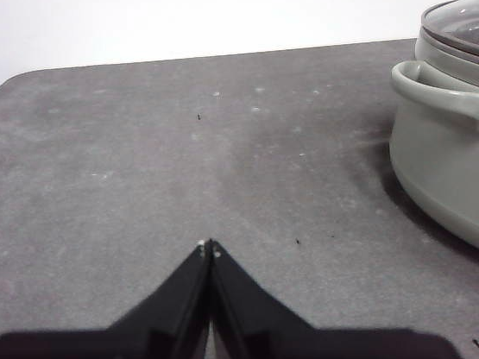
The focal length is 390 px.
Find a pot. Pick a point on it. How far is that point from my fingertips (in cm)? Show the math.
Where the fingertips would meet: pixel (208, 254), depth ~ 13.3 cm
Pot: pixel (436, 159), depth ~ 27.0 cm
Forward = object depth - fingertip depth = 27.0 - 13.3 = 13.7 cm
Right of the fingertips ~ 15.6 cm
Down from the fingertips ~ -3.8 cm
Distance = sqrt(forward**2 + right**2 + down**2) = sqrt(13.7**2 + 15.6**2 + (-3.8)**2) = 21.1 cm
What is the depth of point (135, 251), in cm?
31.1
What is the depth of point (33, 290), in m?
0.29
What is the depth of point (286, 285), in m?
0.27
